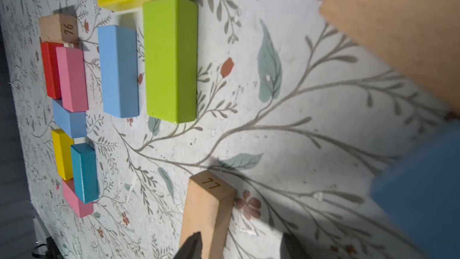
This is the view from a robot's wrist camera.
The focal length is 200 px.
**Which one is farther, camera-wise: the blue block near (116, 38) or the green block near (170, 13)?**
The blue block.

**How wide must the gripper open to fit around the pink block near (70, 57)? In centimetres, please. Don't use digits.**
Three centimetres.

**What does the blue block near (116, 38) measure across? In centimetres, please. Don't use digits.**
Three centimetres.

